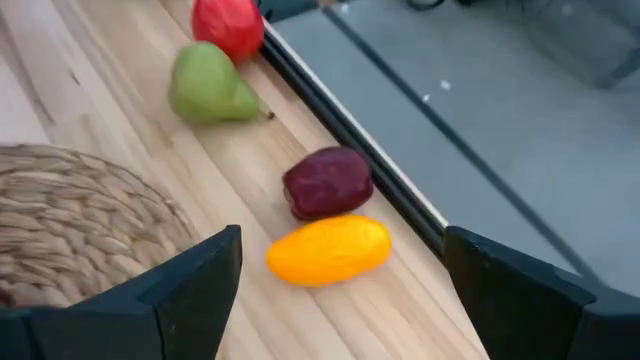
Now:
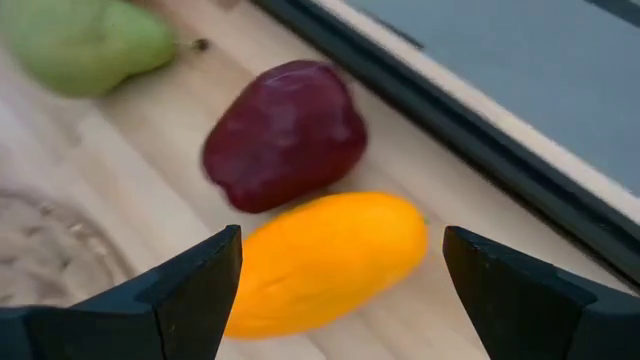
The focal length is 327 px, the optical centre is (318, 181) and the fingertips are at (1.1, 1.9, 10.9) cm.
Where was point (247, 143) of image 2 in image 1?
[315, 180]
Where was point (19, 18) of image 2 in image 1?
[198, 71]
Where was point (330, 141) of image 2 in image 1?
[355, 190]
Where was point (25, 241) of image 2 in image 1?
[128, 201]
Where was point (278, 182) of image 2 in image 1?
[325, 204]
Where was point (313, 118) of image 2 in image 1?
[351, 177]
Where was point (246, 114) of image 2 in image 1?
[312, 167]
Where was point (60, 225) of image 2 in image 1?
[158, 196]
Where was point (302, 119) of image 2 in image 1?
[346, 176]
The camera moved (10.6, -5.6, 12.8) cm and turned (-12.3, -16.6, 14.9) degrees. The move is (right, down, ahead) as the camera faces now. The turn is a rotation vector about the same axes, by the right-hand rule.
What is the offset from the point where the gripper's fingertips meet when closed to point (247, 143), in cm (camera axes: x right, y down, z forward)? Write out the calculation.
Match in image 1: (315, 180)
Lens distortion: small
Corrected for the turn = (315, 180) rotated by (12.3, 16.6, -14.9) degrees = (403, 95)
Parallax in x = 403 - 247 = 156 px
Pixels from centre = 403 - 318 = 85 px
Depth = (focal length * move right - pixels from centre * move ahead) / parallax = (327 * 10.6 - 85 * 12.8) / 156 = (3466.2 - 1088) / 156 = 2378.2 / 156 = 15.2 cm
Right of the camera = (x - centre x) * depth / focal length = (247 - 318) * 15.2 / 327 = -3.3 cm
Down from the camera = (y - centre y) * depth / focal length = (143 - 181) * 15.2 / 327 = -1.8 cm
From the fingertips = (right, down, depth) - fingertips = (-3.3, -1.8, 15.2) - (1.1, 1.9, 10.9) = (-4.4, -3.7, 4.3) cm
Would the fingertips close on that exact spot? no
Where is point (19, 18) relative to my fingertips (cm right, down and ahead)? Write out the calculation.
Match in image 1: (198, 71)
Lens distortion: small
Corrected for the turn = (198, 71) rotated by (12.3, 16.6, -14.9) degrees = (258, 22)
Parallax in x = 258 - 19 = 239 px
Pixels from centre = 258 - 318 = -60 px
Depth = (focal length * move right - pixels from centre * move ahead) / parallax = (327 * 10.6 - (-60) * 12.8) / 239 = (3466.2 - (-768)) / 239 = 4234.2 / 239 = 17.7 cm
Right of the camera = (x - centre x) * depth / focal length = (19 - 318) * 17.7 / 327 = -16.2 cm
Down from the camera = (y - centre y) * depth / focal length = (18 - 181) * 17.7 / 327 = -8.8 cm
From the fingertips = (right, down, depth) - fingertips = (-16.2, -8.8, 17.7) - (1.1, 1.9, 10.9) = (-17.3, -10.7, 6.8) cm
Would the fingertips close on that exact spot? no
